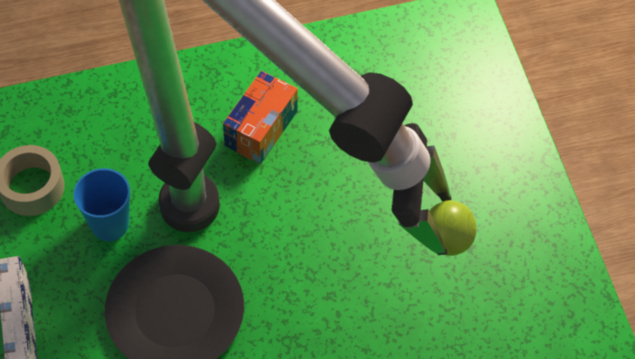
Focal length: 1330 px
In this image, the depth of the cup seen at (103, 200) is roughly 2.12 m.
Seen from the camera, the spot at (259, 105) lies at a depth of 2.17 m.
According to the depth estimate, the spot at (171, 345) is 2.03 m from the camera.
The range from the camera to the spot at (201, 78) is 2.28 m.
